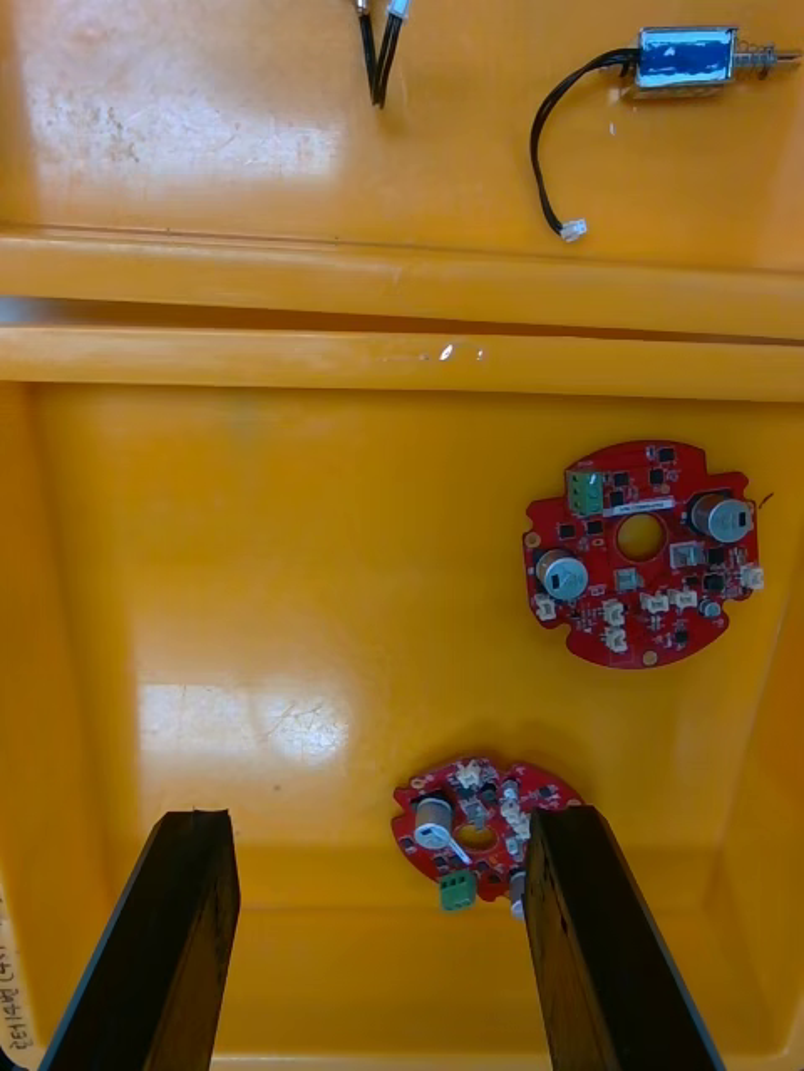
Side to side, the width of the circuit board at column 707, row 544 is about 9 cm.
